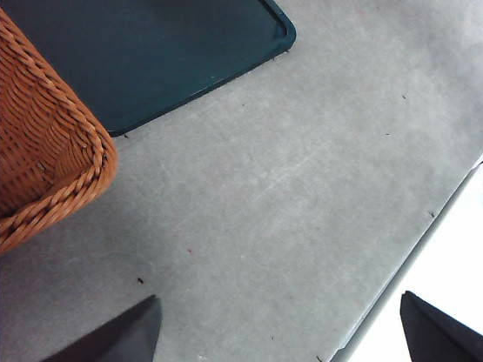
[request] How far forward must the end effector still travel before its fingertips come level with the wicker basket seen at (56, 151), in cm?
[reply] about 16.7 centimeters
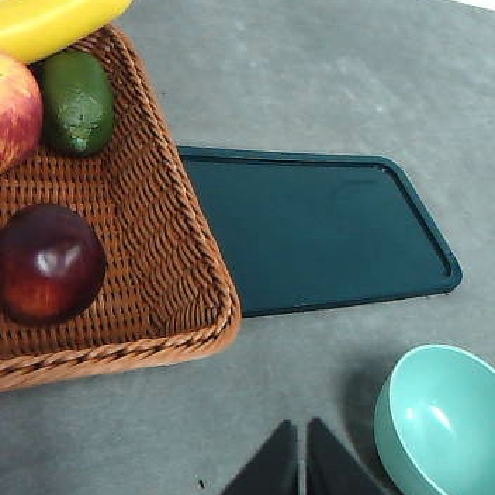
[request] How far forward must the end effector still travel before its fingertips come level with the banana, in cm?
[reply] about 34.4 centimeters
